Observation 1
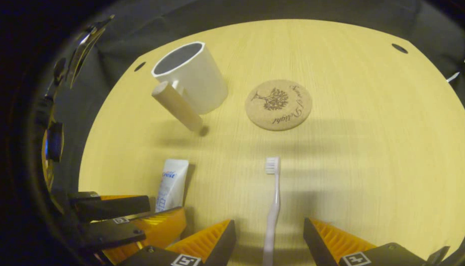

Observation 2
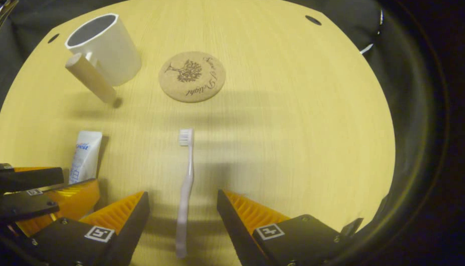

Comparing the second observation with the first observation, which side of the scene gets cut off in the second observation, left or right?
left
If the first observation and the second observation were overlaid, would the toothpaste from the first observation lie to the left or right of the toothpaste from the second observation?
right
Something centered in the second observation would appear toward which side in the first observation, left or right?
right
